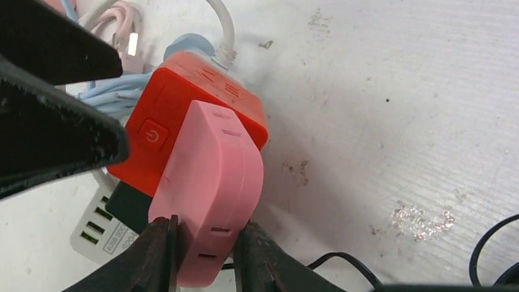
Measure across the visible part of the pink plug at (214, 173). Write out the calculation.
True size ~ 5.6 cm
Opposite edges: (180, 261), (237, 118)
Size in the image = sqrt((237 - 180)**2 + (261 - 118)**2) = 154 px
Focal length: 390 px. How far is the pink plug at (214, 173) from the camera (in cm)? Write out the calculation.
Distance = focal length * true size / size in the image = 390 * 5.6 / 154 = 14.2 cm
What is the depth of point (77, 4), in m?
0.463
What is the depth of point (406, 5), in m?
0.214
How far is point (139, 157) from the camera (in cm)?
18.3
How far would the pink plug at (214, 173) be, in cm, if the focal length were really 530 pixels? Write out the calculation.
Distance = focal length * true size / size in the image = 530 * 5.6 / 154 = 19.3 cm
